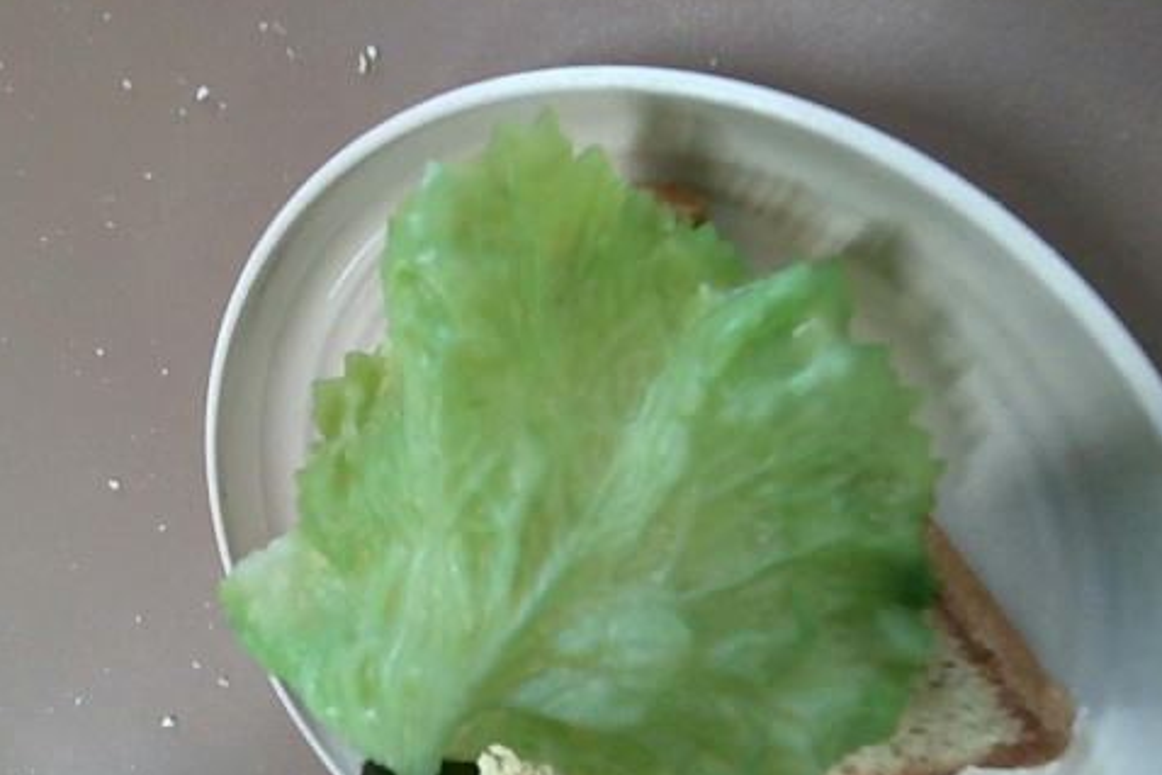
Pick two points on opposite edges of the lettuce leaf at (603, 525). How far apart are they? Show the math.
True span ≈ 10.2 cm
Endpoints: (317, 388), (913, 675)
Apparent span = √((913 − 317)² + (675 − 388)²) = 662 px
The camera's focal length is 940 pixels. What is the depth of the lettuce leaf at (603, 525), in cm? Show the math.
Distance from the camera = focal length × true span / apparent span = 940 × 10.2 / 662 = 14.5 cm
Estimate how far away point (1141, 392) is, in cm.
12.0
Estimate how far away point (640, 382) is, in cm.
13.7
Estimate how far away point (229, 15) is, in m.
0.200
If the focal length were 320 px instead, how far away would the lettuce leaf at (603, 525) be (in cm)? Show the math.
Distance from the camera = focal length × true span / apparent span = 320 × 10.2 / 662 = 4.9 cm
